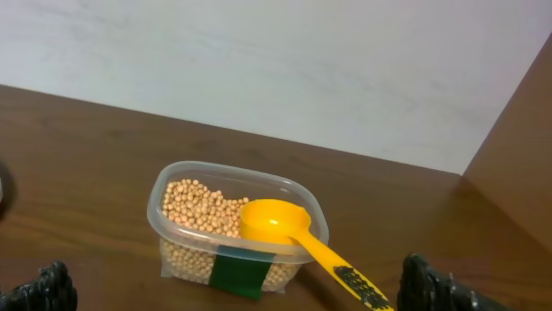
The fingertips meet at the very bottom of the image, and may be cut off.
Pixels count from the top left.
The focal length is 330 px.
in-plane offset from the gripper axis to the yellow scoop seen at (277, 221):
4.0 centimetres to the right and 8.3 centimetres down
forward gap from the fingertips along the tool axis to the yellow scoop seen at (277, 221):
17.7 centimetres
